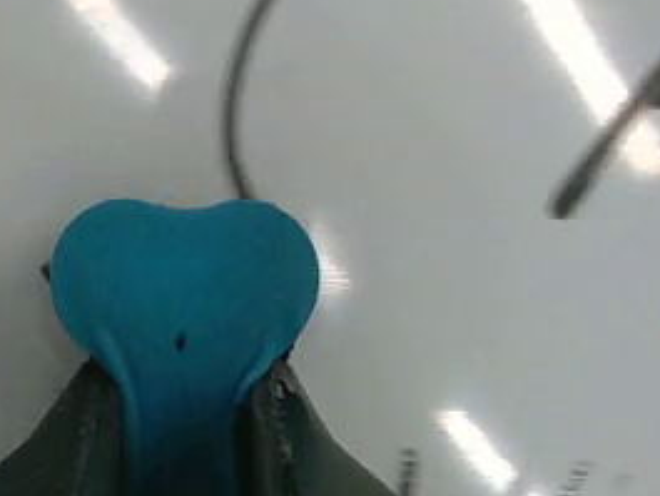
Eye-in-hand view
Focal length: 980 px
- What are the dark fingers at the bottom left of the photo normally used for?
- Gripping and holding things
- Which is closer to where the photo was taken from, the surface at (x=474, y=347) or the surface at (x=158, y=494)?
- The surface at (x=158, y=494).
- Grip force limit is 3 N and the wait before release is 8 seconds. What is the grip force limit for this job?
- The grip force limit is 3 N.
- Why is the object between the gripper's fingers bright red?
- It isn't red; it is teal.
- What is the depth value of the teal heart-shaped eraser at (x=183, y=287) (m)?
- 0.130 meters.
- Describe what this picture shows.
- A teal object with a rounded, heart-like end is held between dark gripper fingers in front of a shiny white surface with dark lines and light reflections.
